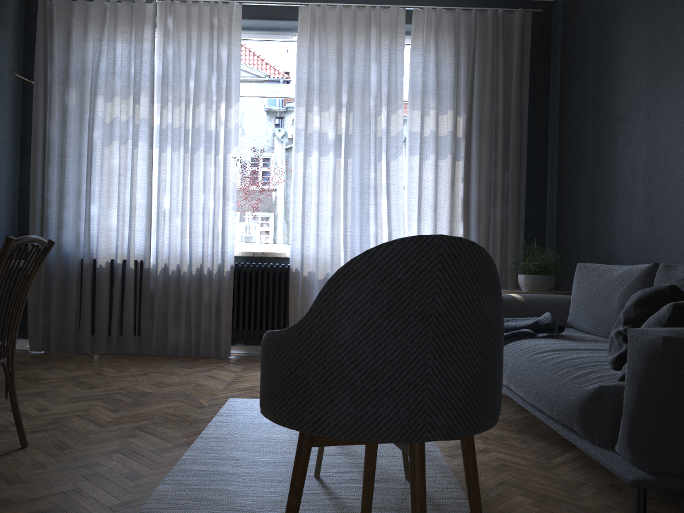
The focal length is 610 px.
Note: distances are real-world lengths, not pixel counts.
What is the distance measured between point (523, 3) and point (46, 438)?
15.2 feet

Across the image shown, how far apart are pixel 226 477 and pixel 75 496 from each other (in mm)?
474

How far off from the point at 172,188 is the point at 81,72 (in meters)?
1.16

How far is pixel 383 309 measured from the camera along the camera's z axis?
4.30 feet

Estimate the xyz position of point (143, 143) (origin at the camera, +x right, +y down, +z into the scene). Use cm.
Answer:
(-157, -89, 481)

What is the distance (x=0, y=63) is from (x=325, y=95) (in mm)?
2484

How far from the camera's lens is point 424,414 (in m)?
1.34

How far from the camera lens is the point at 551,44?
5.00 m

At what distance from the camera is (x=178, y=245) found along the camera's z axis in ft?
15.7

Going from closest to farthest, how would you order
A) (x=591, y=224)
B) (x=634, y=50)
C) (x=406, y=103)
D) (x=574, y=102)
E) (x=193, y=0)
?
(x=634, y=50) < (x=591, y=224) < (x=574, y=102) < (x=193, y=0) < (x=406, y=103)

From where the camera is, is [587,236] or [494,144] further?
[494,144]

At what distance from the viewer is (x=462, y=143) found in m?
4.81

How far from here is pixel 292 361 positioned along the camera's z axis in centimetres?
141

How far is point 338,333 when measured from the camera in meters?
1.34

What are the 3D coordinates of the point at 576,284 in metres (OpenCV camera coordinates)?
(1.29, 0.15, 3.38)

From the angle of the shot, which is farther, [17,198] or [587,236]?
[17,198]

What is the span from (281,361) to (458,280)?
45 centimetres

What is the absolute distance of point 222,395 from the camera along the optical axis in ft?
11.1

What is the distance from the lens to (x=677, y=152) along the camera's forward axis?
3.10m

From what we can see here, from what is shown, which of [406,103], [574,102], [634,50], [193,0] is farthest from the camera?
[406,103]

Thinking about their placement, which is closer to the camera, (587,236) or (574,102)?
(587,236)

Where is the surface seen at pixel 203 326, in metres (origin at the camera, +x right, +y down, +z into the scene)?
(-1.07, 0.54, 4.72)

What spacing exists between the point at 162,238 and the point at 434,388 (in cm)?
377
